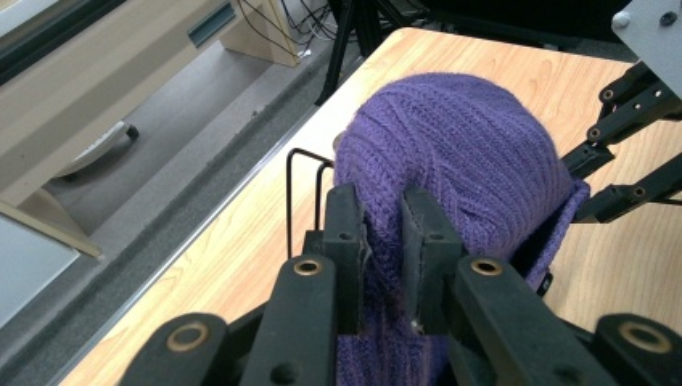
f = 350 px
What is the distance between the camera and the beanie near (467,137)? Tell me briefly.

In camera coordinates, the beanie near (467,137) has a depth of 4.5in.

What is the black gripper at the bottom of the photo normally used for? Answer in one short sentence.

It is used to grasp and hold objects.

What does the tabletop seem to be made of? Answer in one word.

Wood

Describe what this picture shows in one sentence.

A black robot gripper holds a purple knitted item over a light wood-look table, with another gripper partly visible on the right.

